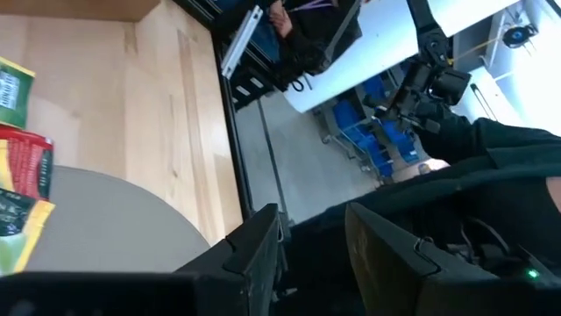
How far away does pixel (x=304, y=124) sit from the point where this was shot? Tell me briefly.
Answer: Pixel (x=304, y=124) sits 345.2 centimeters from the camera.
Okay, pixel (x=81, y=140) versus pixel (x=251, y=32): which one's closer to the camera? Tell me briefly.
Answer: Of pixel (x=81, y=140) and pixel (x=251, y=32), the shallower in depth is pixel (x=81, y=140).
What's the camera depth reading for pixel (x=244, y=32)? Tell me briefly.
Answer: Pixel (x=244, y=32) lies at roughly 56.2 centimeters from the camera.
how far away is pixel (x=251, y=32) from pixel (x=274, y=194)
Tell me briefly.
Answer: Pixel (x=274, y=194) and pixel (x=251, y=32) sit about 166.8 centimeters from each other.
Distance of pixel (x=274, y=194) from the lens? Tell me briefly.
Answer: The camera sees pixel (x=274, y=194) at a depth of 215.8 centimeters.
